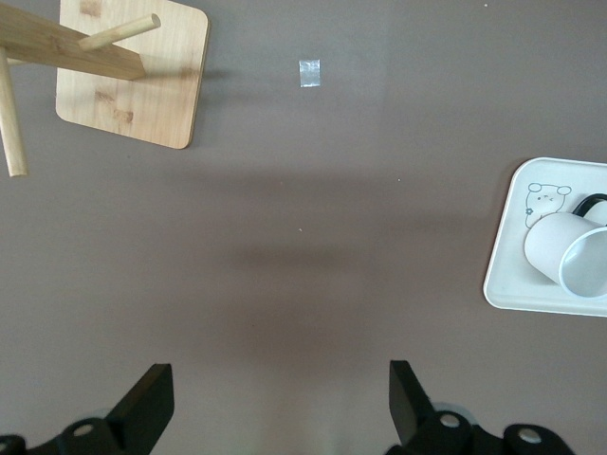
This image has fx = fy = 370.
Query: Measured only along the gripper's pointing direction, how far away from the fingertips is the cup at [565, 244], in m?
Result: Roughly 0.28 m.
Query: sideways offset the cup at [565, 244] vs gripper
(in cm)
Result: 32 cm right.
